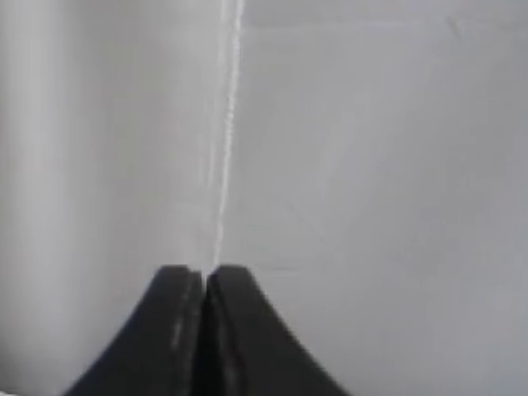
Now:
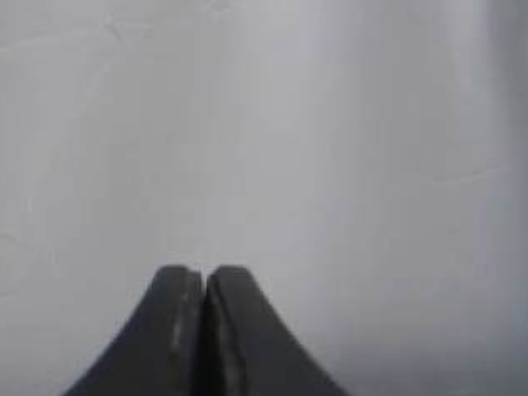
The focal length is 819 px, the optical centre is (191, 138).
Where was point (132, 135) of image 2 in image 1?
[452, 140]
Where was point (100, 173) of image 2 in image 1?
[407, 172]
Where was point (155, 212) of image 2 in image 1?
[459, 226]
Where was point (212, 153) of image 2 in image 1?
out of view
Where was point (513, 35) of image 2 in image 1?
out of view
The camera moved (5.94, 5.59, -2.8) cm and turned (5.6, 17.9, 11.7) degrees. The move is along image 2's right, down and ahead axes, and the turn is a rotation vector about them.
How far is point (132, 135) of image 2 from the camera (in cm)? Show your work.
Same point in image 1: (452, 140)
Lens distortion: small
With the camera's turn undone = (452, 140) rotated by (-5.6, -17.9, -11.7) degrees = (193, 193)
Shift in x = 193 - 132 = 61 px
Pixels from centre = 193 - 191 = 2 px
Depth = (focal length * move right - pixels from centre * move ahead) / shift = (819 * 5.94 - 2 * (-2.8)) / 61 = (4864.86 - (-5.6)) / 61 = 4870.46 / 61 = 79.8 cm
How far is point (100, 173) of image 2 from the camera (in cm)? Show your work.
Same point in image 1: (407, 172)
Lens distortion: small
With the camera's turn undone = (407, 172) rotated by (-5.6, -17.9, -11.7) degrees = (159, 233)
Shift in y = 233 - 173 = 60 px
Pixels from centre = 233 - 138 = 95 px
Depth = (focal length * move down - pixels from centre * move ahead) / shift = (819 * 5.59 - 95 * (-2.8)) / 60 = (4578.21 - (-266)) / 60 = 4844.21 / 60 = 80.7 cm
